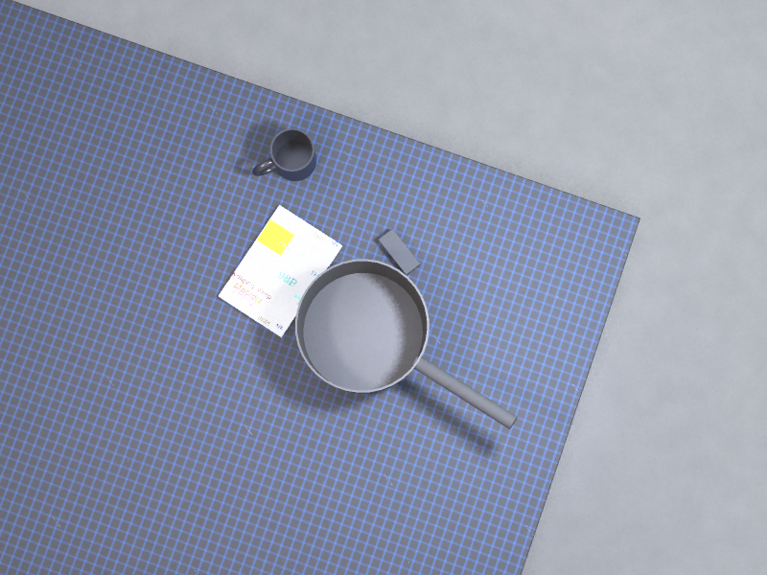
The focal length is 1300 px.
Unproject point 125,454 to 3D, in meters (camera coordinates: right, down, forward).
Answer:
(-0.403, 0.261, 2.029)

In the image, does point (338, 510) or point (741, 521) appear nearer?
point (338, 510)

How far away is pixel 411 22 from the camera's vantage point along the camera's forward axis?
2.87 metres

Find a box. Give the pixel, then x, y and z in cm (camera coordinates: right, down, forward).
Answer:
(399, 252), at (2.5, -5.5, 204.6)

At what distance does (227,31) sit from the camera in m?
2.87

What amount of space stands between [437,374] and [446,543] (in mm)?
283

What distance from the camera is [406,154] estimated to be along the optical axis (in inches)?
82.21

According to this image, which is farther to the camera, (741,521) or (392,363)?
(741,521)

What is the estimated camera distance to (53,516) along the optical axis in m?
2.02

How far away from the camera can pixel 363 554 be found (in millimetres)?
2011

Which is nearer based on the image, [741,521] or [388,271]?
[388,271]

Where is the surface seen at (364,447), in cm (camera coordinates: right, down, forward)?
(-2.9, 24.9, 203.1)

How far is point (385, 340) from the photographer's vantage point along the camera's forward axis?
6.717ft

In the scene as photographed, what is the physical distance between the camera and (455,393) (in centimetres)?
191.8

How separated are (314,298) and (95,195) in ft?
1.28

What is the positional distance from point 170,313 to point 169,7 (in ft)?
3.48

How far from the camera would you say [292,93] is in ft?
9.35

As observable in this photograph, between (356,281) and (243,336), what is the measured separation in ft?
0.65

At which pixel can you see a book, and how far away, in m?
(279, 270), 2.055 m
